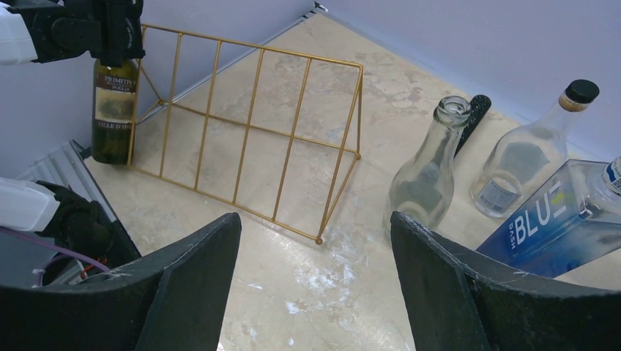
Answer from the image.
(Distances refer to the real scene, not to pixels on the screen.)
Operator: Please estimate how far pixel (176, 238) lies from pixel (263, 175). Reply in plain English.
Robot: Roughly 7.7 inches.
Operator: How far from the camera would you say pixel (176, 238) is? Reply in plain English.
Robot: Looks like 22.5 inches.
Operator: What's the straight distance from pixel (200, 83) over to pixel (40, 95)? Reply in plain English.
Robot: Roughly 12.3 inches.
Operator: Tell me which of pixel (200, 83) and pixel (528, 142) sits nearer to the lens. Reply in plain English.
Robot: It looks like pixel (528, 142) is nearer.
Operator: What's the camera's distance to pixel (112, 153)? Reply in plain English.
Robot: About 24.2 inches from the camera.
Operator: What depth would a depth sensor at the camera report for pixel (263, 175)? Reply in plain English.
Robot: Its depth is about 24.5 inches.
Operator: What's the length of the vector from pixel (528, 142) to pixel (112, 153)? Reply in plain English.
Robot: It's about 27.8 inches.
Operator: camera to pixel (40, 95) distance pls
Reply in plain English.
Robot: About 24.2 inches.
